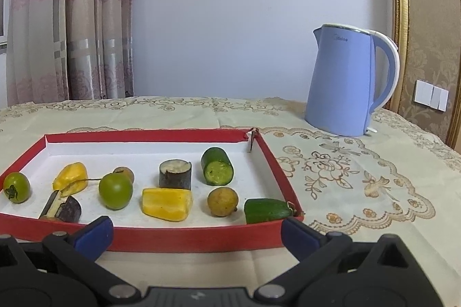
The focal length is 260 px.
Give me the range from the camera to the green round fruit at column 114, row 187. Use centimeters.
Around 23.6 centimeters
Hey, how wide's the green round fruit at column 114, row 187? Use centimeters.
Around 3.4 centimeters
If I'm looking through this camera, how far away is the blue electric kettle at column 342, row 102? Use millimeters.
Around 453 millimeters
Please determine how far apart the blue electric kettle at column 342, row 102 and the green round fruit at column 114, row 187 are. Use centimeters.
Around 45.8 centimeters
